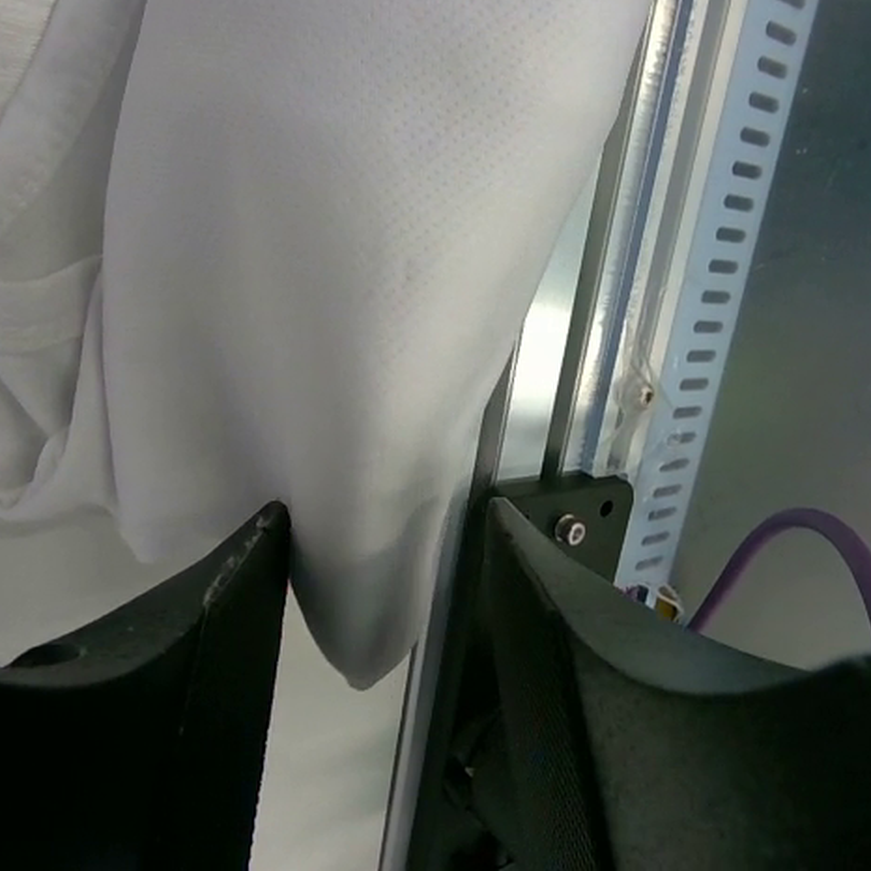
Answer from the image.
fingertips to the white cloth at (x=335, y=169), forward component along the approach axis only?
2.2 centimeters

pointing line of jaws within 3.8 centimeters of the white cloth at (x=335, y=169)
Return a boolean.
False

